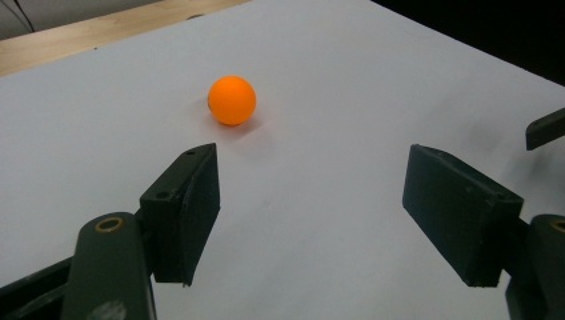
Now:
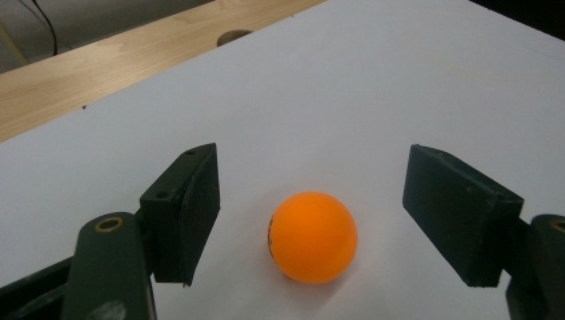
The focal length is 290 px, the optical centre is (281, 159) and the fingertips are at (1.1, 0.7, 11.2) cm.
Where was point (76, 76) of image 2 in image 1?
[83, 37]
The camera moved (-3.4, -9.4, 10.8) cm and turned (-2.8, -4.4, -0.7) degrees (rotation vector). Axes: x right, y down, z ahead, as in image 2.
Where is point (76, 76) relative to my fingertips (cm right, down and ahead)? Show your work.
Same point in image 1: (83, 37)
Lens distortion: small
Without the rotation = (83, 37) rotated by (2.8, 4.4, 0.7) degrees = (112, 24)
Parallax in y = 24 − 76 = -52 px
Pixels from centre = 24 − 159 = -135 px
Depth = (focal length × move down − pixels from centre × move ahead) / parallax = (290 × (-9.4) − (-135) × 10.8) / (-52) = (-2726 − (-1458)) / (-52) = -1268 / (-52) = 24.4 cm
Right of the camera ≈ -17.4 cm
Down from the camera ≈ -7.0 cm
Offset = (right, down, depth) − fingertips = (-17.4, -7.0, 24.4) − (1.1, 0.7, 11.2) = (-18.5, -7.7, 13.2) cm
If I closed now, would that point be between the fingertips? no
